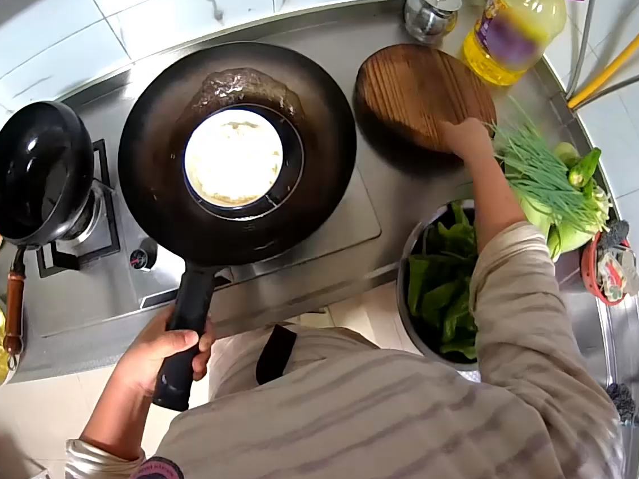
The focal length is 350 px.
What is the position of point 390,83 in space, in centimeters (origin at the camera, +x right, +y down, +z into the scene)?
(14.5, -30.8, 63.7)

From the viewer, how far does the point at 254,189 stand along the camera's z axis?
0.425m

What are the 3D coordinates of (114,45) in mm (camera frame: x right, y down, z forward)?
(-463, -442, 603)

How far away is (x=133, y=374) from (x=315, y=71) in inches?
17.46

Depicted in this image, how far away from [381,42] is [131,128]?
62.6cm

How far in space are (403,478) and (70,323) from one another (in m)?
0.717

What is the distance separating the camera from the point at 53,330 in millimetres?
568

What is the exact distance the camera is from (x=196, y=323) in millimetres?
337

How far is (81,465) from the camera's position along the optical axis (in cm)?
25.1

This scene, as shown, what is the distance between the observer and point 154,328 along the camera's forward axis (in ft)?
1.073

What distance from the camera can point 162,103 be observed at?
453 mm

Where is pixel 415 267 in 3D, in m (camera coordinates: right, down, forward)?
(0.140, 0.041, 0.494)

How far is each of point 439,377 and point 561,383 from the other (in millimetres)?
103

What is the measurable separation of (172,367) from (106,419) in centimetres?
11.5

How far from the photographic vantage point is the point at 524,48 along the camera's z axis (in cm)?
57.1

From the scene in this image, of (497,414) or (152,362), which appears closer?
(497,414)

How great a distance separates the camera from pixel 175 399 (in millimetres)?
292

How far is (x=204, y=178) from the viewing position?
418mm

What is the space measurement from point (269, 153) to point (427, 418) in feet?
1.109
